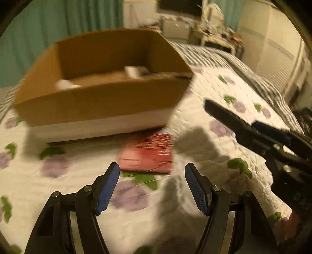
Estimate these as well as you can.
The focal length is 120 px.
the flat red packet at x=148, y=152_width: 2.5 inches
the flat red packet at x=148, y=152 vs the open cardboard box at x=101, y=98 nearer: the open cardboard box
